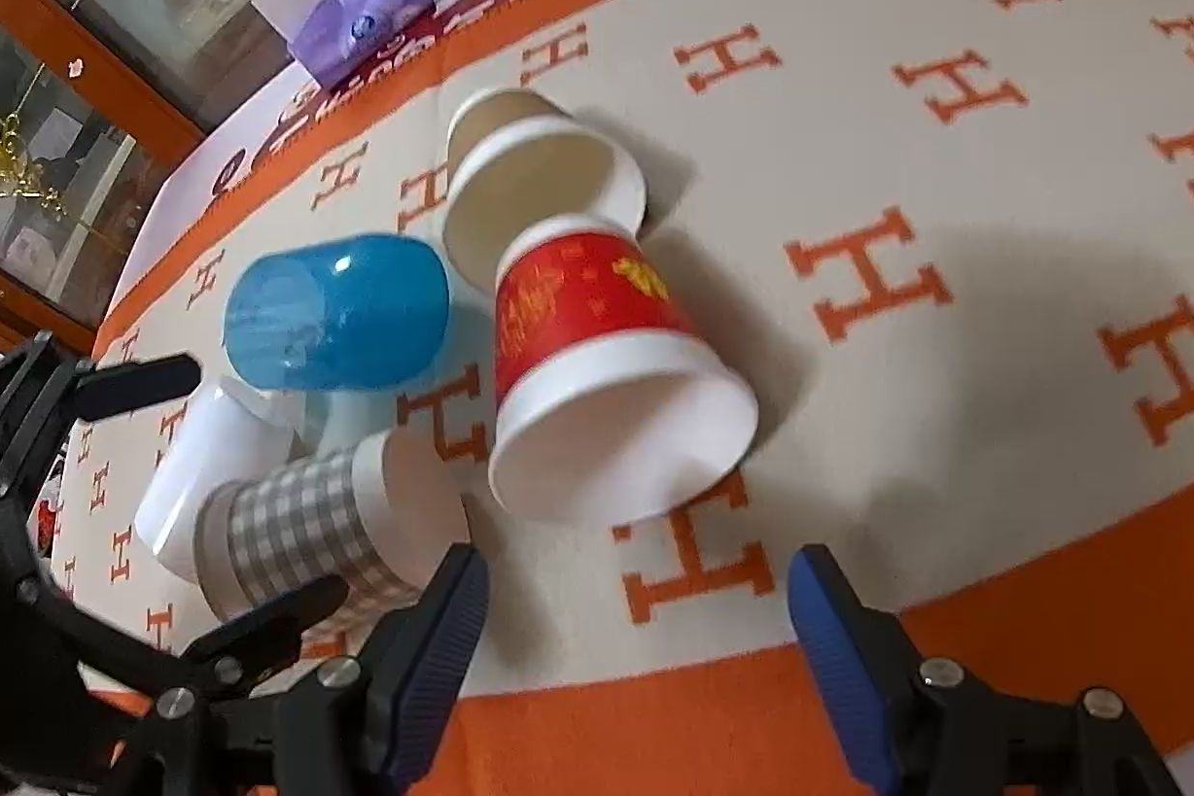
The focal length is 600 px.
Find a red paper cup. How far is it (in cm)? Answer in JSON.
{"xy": [622, 416], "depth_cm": 16.8}
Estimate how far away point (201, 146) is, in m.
0.618
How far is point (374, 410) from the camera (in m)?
0.249
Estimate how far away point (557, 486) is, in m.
0.164
